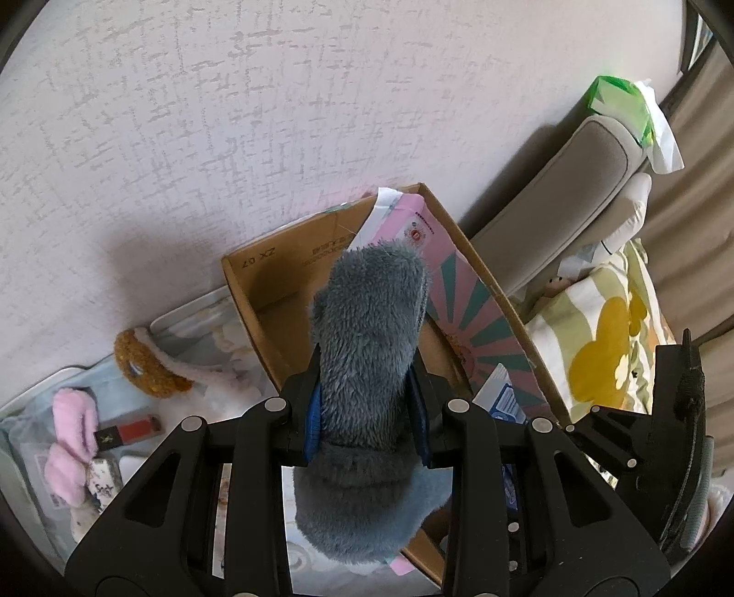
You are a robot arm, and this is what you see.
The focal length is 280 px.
For this image, is the surface at (368,77) less than 7.8 centimeters away from the camera?
Answer:
Nope.
Determine whether the surface at (409,183) is located at a distance greater than 20 centimeters from the camera.
Answer:
Yep.
How far from the surface at (564,346) is the surface at (368,77)?
Answer:
52.8 centimeters.
Tell me if the surface at (354,237) is beyond 40 centimeters from the camera.
Answer:
Nope.
Checking: how far is the surface at (133,358) from my camera right now?
Answer:
17.2 centimeters.
Estimate the distance between the camera and the surface at (172,160).
Answer:
10.1 centimeters.
Quick one: depth of the surface at (503,265)?
Answer:
40.8 centimeters.
